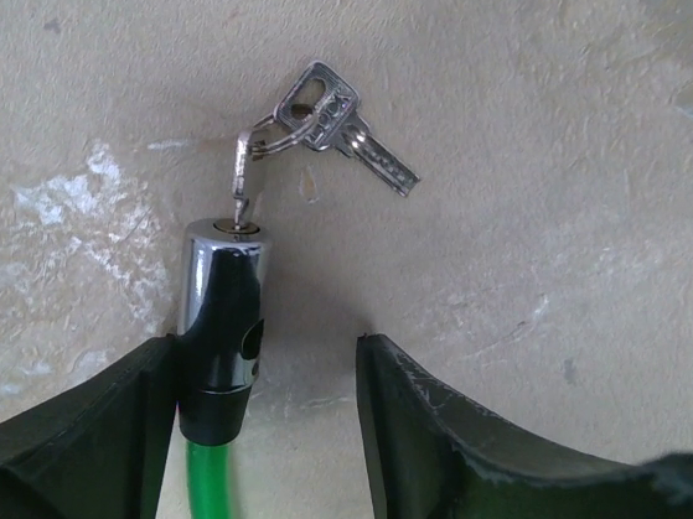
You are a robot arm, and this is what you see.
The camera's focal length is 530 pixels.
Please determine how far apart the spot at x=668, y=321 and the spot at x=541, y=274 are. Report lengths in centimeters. roughly 4.1 centimeters
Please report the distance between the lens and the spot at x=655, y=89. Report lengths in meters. The spot at x=655, y=89 sits about 0.139 meters away.
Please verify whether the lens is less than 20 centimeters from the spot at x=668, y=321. Yes
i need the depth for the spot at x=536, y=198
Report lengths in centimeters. Around 14.5 centimeters.
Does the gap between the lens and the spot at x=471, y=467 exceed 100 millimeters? No
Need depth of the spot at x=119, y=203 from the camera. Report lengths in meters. 0.135 meters, roughly.
